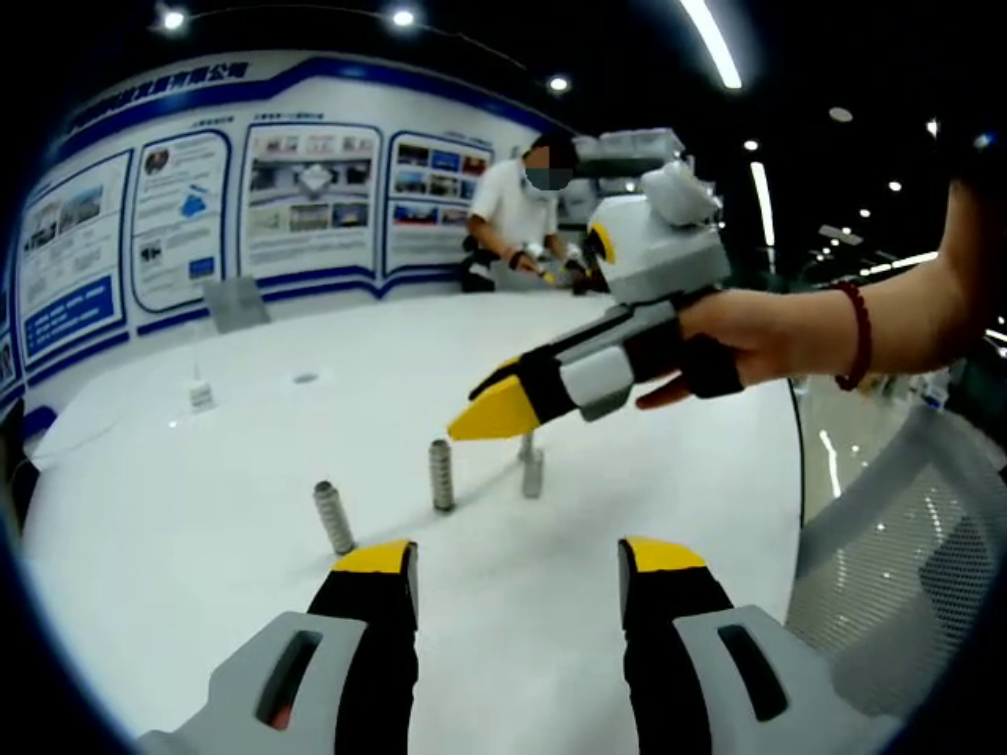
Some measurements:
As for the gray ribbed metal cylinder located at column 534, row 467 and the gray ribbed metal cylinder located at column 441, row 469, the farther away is the gray ribbed metal cylinder located at column 534, row 467.
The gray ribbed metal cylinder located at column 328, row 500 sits 6.3 inches from the camera.
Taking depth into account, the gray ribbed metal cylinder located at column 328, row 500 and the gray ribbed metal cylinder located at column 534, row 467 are 6.6 inches apart.
